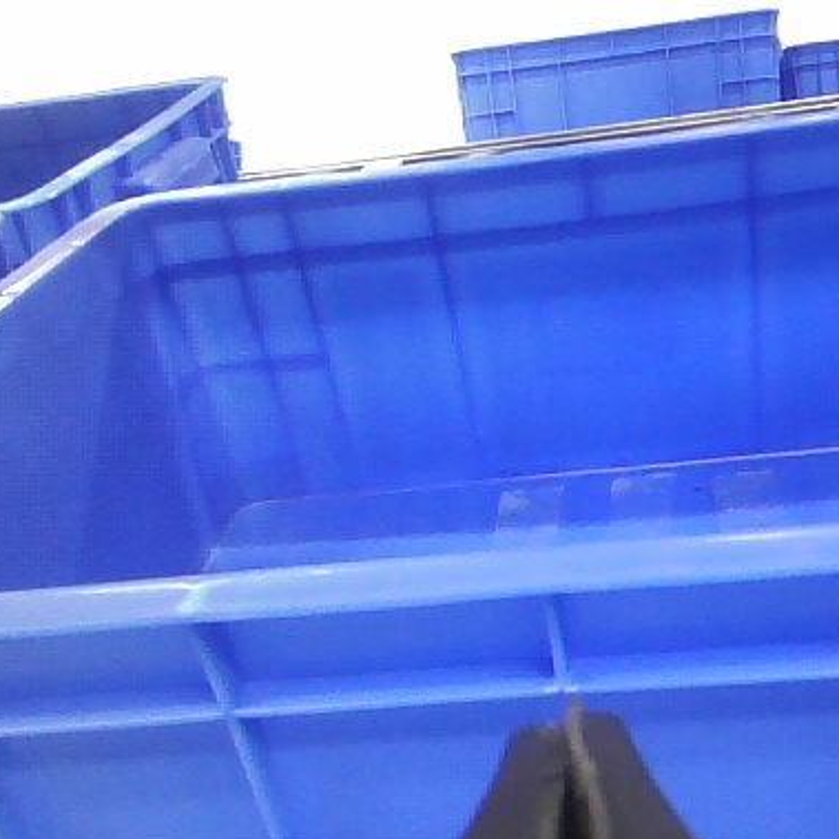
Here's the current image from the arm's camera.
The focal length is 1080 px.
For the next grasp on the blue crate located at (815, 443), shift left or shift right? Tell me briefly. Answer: Horizontally, the blue crate located at (815, 443) is offset from the gripper to the right.
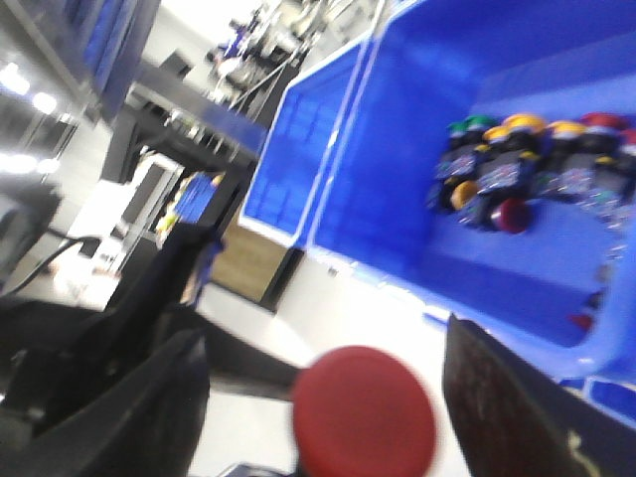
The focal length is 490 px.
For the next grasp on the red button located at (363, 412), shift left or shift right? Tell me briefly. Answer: Horizontally, the red button located at (363, 412) is offset from the gripper to the right.
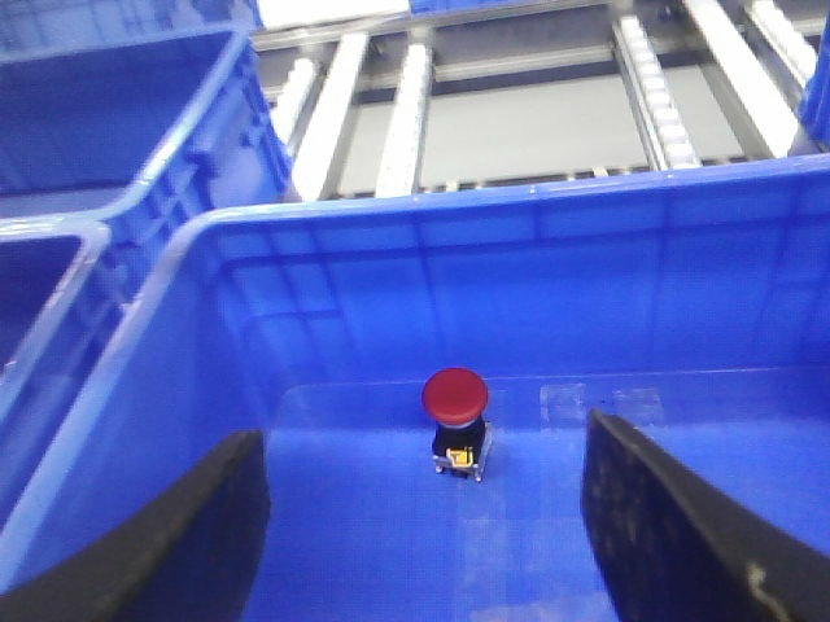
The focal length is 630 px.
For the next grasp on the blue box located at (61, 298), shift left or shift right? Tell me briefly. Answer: Horizontally, the blue box located at (61, 298) is offset from the gripper to the left.
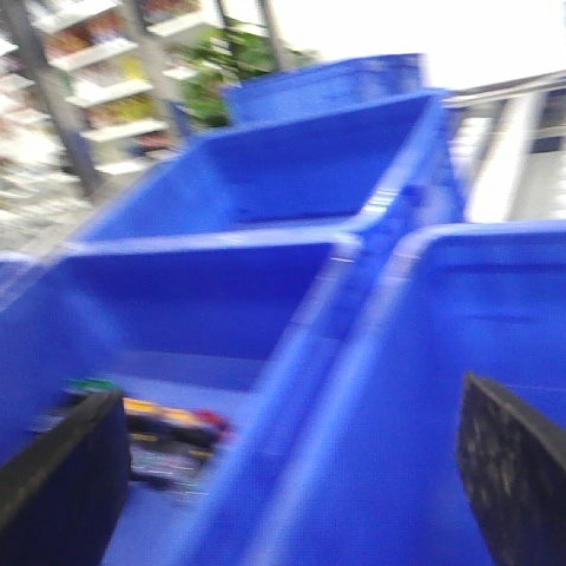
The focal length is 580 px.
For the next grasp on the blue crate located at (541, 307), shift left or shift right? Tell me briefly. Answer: Horizontally, the blue crate located at (541, 307) is offset from the gripper to the right.
